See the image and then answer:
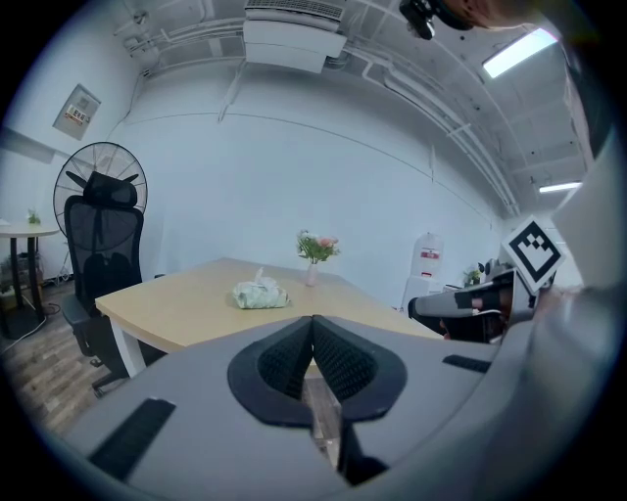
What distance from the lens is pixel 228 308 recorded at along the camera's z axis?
1.229 ft

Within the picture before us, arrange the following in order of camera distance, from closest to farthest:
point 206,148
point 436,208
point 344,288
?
point 344,288, point 206,148, point 436,208

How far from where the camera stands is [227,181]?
43.09 inches

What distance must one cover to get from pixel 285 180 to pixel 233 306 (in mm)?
1098

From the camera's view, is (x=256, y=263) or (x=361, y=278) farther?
(x=361, y=278)

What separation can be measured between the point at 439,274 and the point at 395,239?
635mm

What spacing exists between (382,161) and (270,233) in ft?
4.540

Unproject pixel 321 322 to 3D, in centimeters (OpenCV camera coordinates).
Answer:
(0.6, 5.2, 9.6)

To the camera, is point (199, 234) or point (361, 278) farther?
point (361, 278)

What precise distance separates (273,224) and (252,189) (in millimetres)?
355

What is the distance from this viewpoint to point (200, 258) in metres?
1.075

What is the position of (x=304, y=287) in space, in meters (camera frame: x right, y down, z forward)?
(-0.044, 0.209, 0.760)

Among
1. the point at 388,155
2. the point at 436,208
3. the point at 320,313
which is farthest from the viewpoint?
the point at 436,208

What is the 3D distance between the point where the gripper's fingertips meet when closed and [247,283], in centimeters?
40.7

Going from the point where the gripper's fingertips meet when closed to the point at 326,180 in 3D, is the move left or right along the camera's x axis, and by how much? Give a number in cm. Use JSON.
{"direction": "right", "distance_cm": 12.0}

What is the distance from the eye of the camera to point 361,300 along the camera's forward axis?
2.246 ft

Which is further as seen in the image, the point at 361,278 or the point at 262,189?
the point at 361,278

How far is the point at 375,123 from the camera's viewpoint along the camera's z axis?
136.6cm

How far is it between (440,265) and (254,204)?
1.923m

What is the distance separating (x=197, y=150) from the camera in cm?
101.2

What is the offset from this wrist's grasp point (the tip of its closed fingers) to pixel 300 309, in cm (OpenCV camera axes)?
(-5.0, 16.1, 37.4)

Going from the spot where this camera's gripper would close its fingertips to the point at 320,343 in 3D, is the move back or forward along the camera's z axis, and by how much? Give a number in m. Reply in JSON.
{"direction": "back", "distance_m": 0.018}

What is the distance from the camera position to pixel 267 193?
1.167 meters

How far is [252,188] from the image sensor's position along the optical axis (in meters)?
1.139

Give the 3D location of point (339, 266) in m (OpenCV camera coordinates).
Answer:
(0.244, 0.173, 1.315)

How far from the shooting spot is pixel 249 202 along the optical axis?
1.141 metres

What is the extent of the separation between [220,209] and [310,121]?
3.953ft
